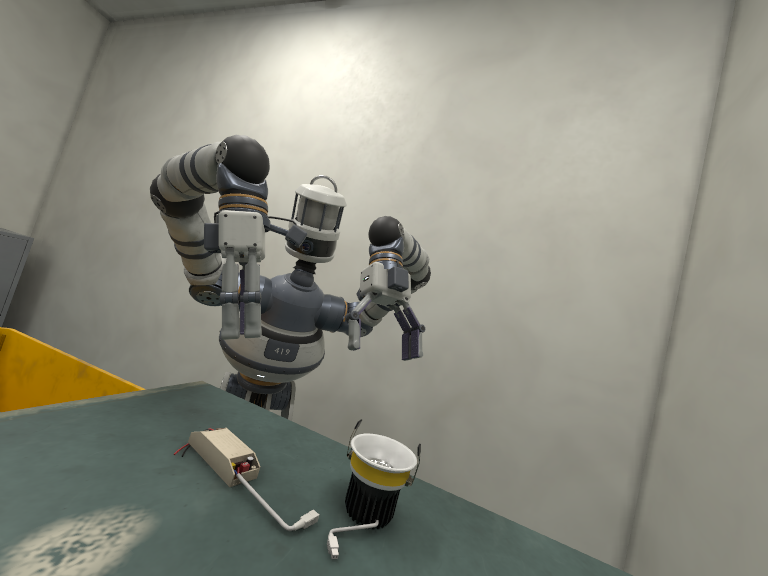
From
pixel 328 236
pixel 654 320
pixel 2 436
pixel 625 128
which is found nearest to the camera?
pixel 2 436

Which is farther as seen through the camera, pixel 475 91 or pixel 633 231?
pixel 475 91

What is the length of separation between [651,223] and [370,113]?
1.351m

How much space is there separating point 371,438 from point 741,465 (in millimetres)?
904

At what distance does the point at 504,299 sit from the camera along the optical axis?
124.4 centimetres

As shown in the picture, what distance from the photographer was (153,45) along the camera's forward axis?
7.364 feet

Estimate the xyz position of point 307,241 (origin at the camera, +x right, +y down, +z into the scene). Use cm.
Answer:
(-21.0, -12.7, 82.2)

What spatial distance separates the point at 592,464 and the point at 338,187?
159.6 centimetres

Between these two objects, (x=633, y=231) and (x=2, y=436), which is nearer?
(x=2, y=436)

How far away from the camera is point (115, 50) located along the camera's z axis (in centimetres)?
238.5

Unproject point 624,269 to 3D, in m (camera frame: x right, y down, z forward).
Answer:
(0.910, -0.070, 1.135)

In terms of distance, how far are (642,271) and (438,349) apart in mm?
816

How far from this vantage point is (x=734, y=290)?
0.830 meters

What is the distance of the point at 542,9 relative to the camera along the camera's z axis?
1.389 meters

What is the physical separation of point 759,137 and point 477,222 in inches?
32.72

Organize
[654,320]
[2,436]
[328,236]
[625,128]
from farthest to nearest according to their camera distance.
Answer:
[625,128] > [654,320] > [328,236] > [2,436]

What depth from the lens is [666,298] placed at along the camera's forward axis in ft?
3.552

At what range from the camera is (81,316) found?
6.597ft

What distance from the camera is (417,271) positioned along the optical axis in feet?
2.458

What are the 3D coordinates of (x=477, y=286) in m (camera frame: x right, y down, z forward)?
(0.400, -0.006, 1.284)

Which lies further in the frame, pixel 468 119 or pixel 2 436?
pixel 468 119

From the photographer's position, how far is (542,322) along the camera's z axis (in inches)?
46.80

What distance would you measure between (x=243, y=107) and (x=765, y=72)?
7.529 ft
